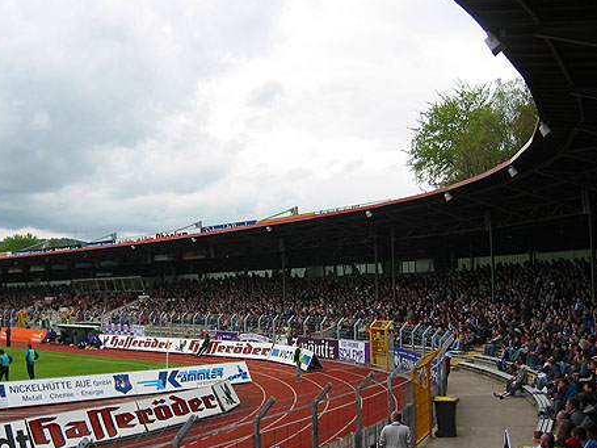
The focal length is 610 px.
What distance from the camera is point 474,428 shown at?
1534 centimetres

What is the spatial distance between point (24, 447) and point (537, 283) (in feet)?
81.1

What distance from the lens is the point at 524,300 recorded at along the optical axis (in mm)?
28393

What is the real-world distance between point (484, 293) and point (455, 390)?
12.3 metres

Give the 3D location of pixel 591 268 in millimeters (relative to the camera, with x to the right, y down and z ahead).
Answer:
(12874, 1988, 27157)

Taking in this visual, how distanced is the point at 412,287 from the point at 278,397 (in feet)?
58.0

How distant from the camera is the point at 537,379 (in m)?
18.3

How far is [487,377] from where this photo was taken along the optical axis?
23.3 m

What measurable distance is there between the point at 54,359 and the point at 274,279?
750 inches

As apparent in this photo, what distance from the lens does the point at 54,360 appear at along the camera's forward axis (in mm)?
34073

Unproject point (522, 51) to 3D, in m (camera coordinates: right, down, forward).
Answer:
(3.90, -2.99, 10.86)

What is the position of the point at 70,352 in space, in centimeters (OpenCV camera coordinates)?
(-1482, 835, 3850)

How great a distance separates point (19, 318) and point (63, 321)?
5826 millimetres

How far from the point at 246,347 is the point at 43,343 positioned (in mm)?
19233

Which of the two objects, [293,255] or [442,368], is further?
[293,255]

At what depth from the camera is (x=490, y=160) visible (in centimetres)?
5169

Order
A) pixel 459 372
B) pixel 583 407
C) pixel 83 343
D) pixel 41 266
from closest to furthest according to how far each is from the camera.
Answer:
pixel 583 407, pixel 459 372, pixel 83 343, pixel 41 266

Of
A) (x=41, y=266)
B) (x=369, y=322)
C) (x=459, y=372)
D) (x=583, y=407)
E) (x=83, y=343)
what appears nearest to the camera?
(x=583, y=407)

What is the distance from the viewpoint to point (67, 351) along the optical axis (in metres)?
39.3

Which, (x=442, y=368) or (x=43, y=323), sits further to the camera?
(x=43, y=323)

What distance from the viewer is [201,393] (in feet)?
55.4

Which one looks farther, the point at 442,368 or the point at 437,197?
the point at 437,197

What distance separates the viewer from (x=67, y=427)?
13.1 metres
